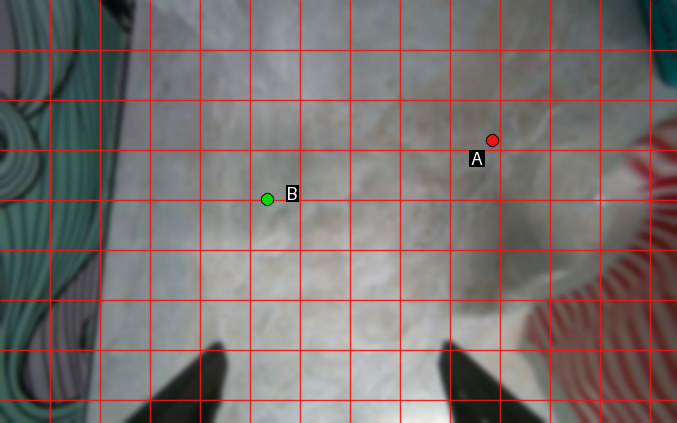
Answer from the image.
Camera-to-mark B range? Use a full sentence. Mark B appears at a camera distance of 10.5 inches.
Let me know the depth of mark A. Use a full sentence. Measured from the camera, mark A is 11.0 inches away.
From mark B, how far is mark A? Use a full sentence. The distance from mark B to mark A is 10.6 inches.
